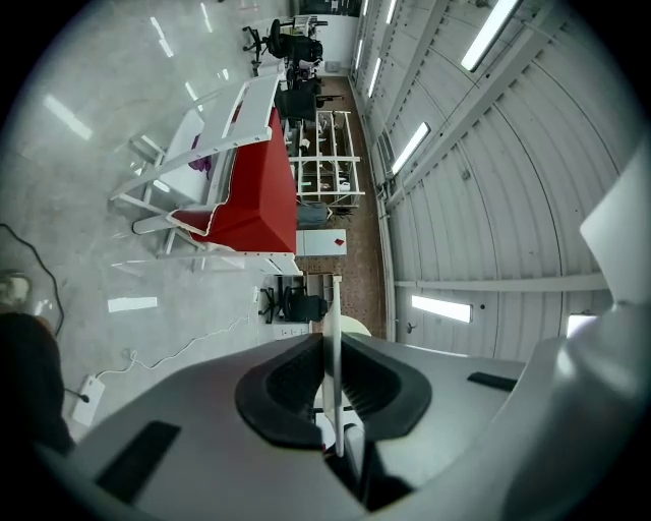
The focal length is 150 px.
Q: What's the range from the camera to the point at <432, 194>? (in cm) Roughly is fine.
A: It's roughly 198 centimetres from the lens.
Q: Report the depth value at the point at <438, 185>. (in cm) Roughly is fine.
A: The camera is 184 centimetres from the point at <438, 185>.
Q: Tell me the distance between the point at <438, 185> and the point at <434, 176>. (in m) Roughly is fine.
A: Somewhere around 0.19 metres.
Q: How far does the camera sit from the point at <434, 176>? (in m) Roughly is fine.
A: About 1.90 metres.
